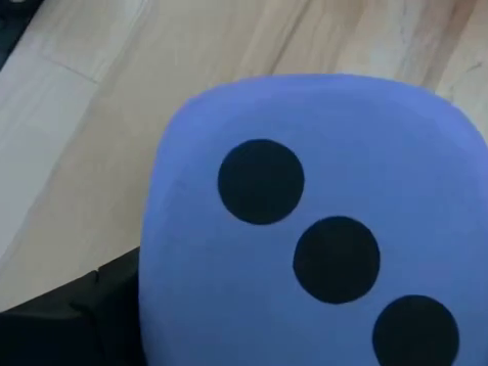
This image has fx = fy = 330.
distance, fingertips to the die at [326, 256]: 5 centimetres.
